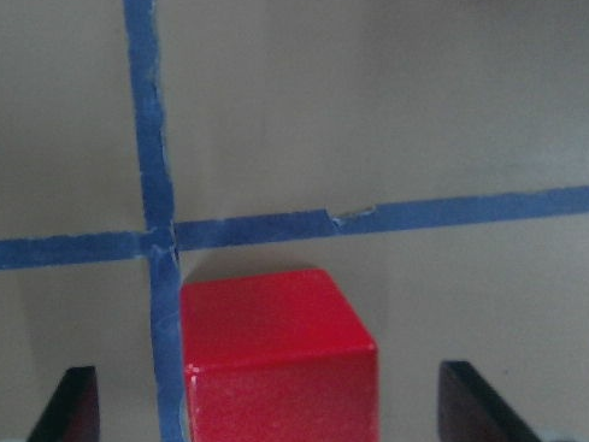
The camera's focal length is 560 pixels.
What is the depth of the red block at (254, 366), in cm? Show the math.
True size: about 4.9 cm
Edge pixels: (184, 366), (376, 366)
Size in the image = 376 - 184 = 192 px
Depth = focal length * true size / size in the image = 560 * 4.9 / 192 = 14.3 cm
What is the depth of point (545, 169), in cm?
18.6
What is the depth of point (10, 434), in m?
0.19
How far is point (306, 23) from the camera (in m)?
0.17
